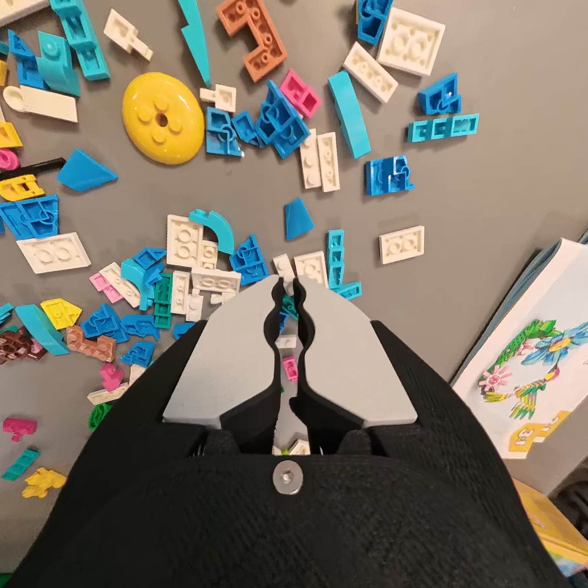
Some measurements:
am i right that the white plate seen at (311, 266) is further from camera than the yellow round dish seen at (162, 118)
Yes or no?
Yes
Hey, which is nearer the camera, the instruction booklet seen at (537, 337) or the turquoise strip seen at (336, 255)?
turquoise strip
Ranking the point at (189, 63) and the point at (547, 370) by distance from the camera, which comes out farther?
point at (547, 370)
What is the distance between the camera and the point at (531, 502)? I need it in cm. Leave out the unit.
27.1
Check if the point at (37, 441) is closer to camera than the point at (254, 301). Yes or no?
No
